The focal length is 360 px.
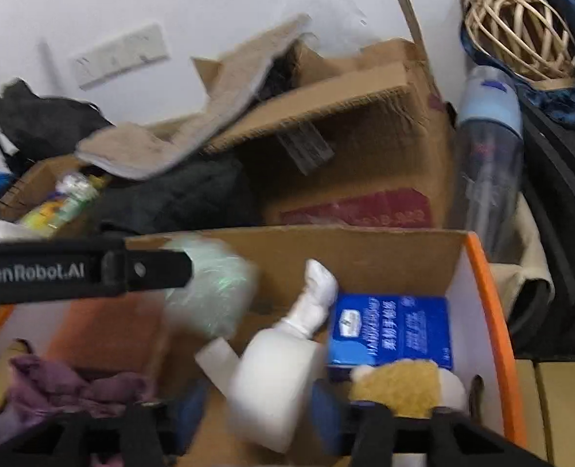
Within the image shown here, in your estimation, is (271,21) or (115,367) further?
(271,21)

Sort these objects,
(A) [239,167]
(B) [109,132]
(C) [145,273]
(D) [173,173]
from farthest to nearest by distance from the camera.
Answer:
(B) [109,132] > (D) [173,173] > (A) [239,167] > (C) [145,273]

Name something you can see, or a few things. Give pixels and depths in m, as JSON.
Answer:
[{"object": "blurred white soft toy", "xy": [272, 388], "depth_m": 0.155}, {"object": "purple cloth", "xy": [62, 388], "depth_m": 0.175}, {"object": "yellow plush", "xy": [398, 382], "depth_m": 0.148}, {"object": "blue tissue pack", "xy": [392, 330], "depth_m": 0.200}]

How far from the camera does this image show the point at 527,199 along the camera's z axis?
0.292 meters

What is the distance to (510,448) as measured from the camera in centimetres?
5.9

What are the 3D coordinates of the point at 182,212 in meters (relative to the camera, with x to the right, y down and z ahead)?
(-0.078, -0.017, 0.265)

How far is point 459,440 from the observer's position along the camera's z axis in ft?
0.237

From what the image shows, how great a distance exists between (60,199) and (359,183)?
36.4 centimetres

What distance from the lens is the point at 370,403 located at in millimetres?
92

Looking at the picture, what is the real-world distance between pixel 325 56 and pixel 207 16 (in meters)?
0.260

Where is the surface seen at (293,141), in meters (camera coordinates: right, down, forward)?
(0.007, -0.094, 0.360)

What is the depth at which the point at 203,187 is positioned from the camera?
25.8cm

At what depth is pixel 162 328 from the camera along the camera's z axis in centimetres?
22.7

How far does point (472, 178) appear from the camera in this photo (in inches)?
11.66

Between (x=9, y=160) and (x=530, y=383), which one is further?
(x=9, y=160)

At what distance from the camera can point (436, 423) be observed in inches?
2.99

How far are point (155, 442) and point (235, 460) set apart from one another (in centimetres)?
13.4

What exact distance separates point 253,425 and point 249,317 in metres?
0.113
